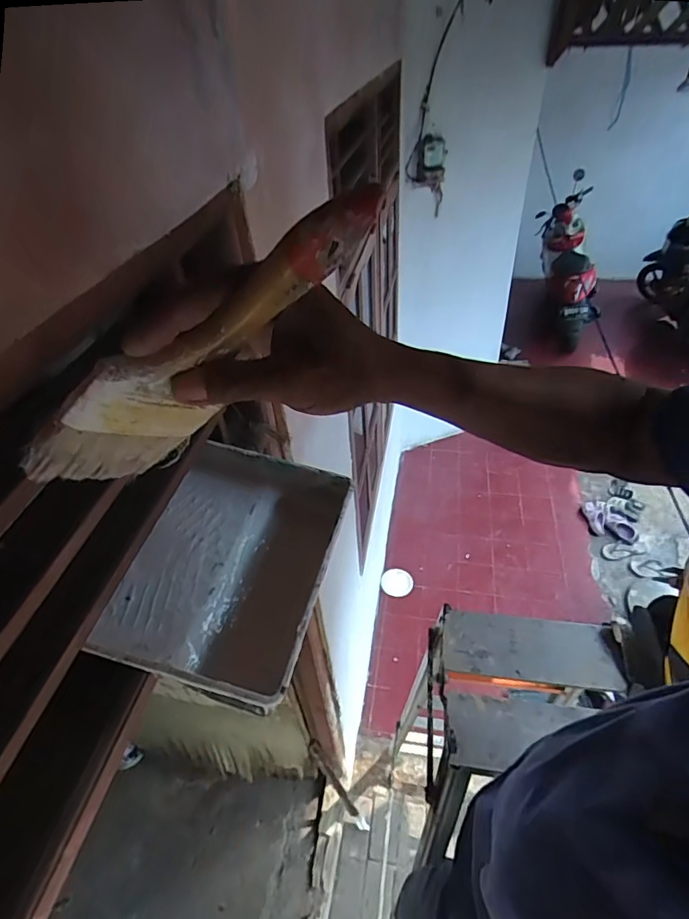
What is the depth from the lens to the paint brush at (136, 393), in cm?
22.3
